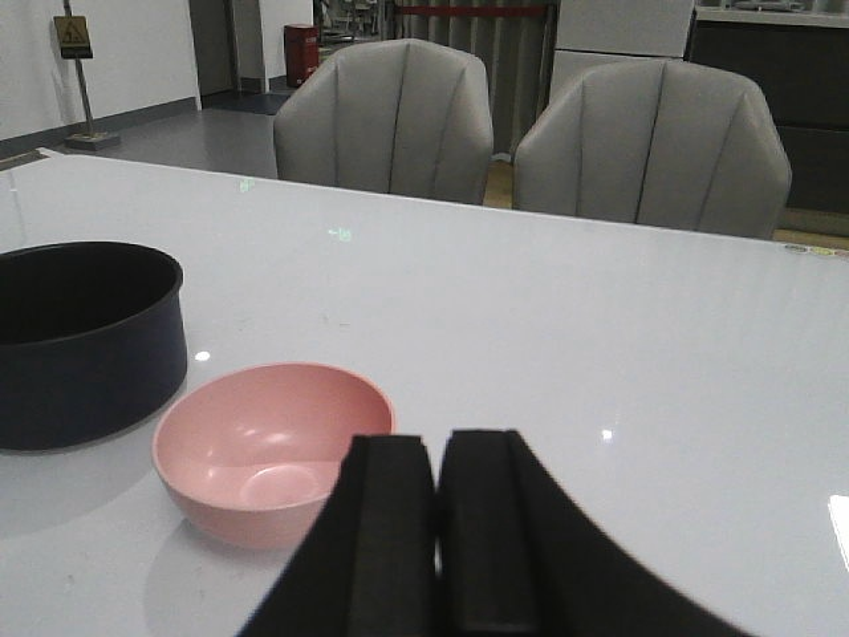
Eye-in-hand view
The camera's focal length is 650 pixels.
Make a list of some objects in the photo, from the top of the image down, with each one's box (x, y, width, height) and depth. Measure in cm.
gray chair: [273, 40, 220, 163], 140.8 cm
gray chair: [513, 60, 278, 179], 121.9 cm
black pot: [0, 242, 187, 208], 40.3 cm
pink bowl: [153, 364, 241, 184], 40.8 cm

